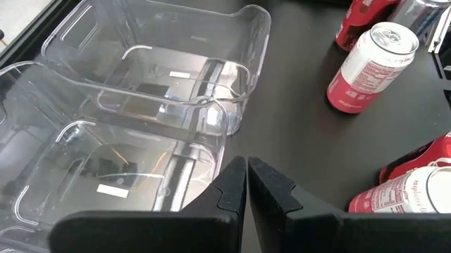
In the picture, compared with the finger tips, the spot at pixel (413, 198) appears lower.
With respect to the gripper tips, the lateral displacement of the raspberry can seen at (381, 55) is 168 millimeters to the right.
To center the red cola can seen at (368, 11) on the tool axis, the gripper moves 215 millimeters to the right and 110 millimeters up.
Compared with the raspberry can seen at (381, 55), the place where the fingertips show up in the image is lower.
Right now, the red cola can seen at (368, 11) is 392 millimeters from the gripper tips.
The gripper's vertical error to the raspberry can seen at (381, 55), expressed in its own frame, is 46 millimeters up.
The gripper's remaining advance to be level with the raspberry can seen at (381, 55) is 180 millimeters.
